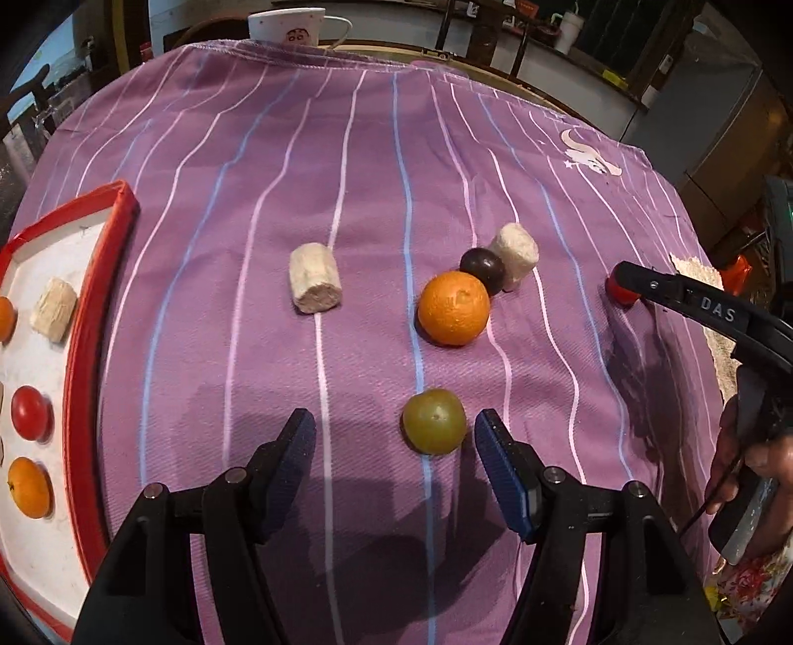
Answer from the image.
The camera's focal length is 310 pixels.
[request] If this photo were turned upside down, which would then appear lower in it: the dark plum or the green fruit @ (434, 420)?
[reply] The dark plum.
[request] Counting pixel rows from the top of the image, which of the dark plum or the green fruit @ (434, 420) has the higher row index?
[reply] The green fruit.
